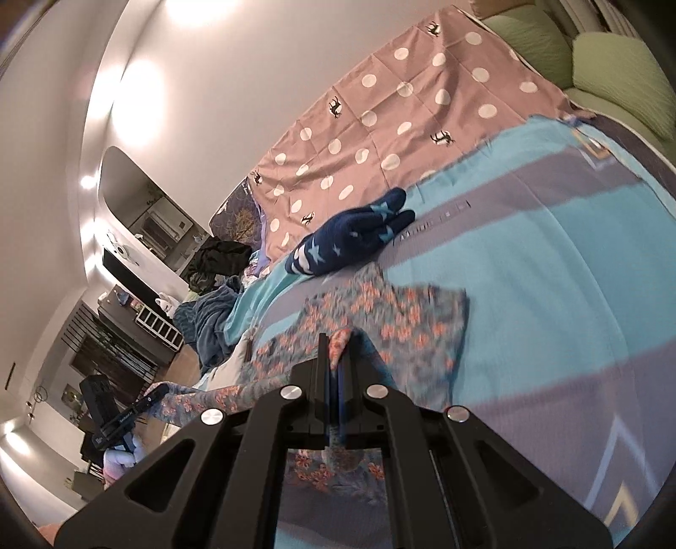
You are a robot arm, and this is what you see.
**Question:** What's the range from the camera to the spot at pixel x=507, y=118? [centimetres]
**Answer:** 55.9

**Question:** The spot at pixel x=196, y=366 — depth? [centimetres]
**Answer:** 294.4

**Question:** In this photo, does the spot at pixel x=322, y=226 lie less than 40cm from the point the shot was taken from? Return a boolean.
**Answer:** false

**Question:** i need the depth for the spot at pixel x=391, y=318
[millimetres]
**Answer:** 347

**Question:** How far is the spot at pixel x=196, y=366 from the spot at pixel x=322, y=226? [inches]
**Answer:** 129.3

